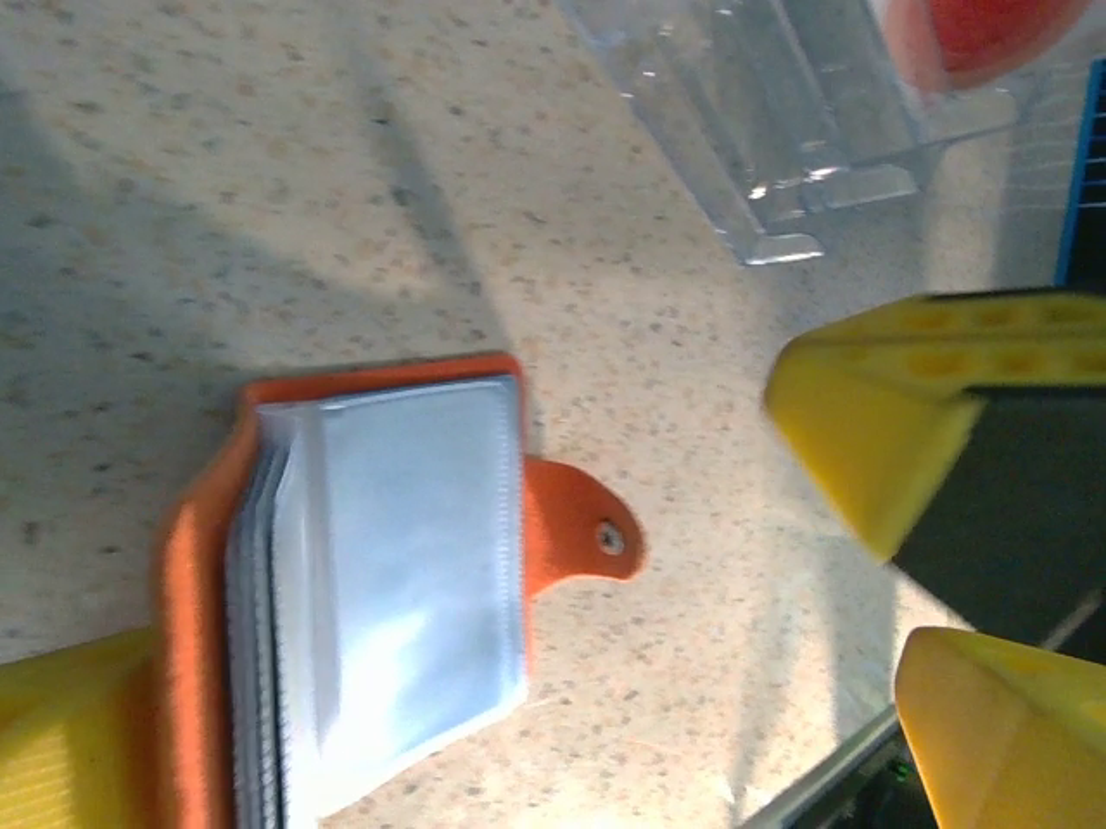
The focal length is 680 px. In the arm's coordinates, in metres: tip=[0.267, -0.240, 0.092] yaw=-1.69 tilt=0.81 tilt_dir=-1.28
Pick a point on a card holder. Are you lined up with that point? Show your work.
Card holder: pixel (372, 588)
Where the gripper would land if it went straight down: (335, 532)
Error right in the picture ≈ 0.009 m
Error up in the picture ≈ -0.016 m
Picture right, in the arm's axes = (cos(yaw), sin(yaw)) = (cos(-1.69), sin(-1.69)) = (-0.119, -0.993)
Picture up, in the arm's axes = (-sin(yaw), cos(yaw)) = (0.993, -0.119)
Move = error right × picture right + error up × picture up = 0.009 × (-0.119, -0.993) + (-0.016) × (0.993, -0.119) = (-0.017, -0.007) m
New position = tip + move = (0.267, -0.240) + (-0.017, -0.007) = (0.250, -0.247) m
Distance to move = √((-0.017)² + (-0.007)²) = 0.018 m
Lined up (within 0.02 m)? 0.018 < 0.02, so yes
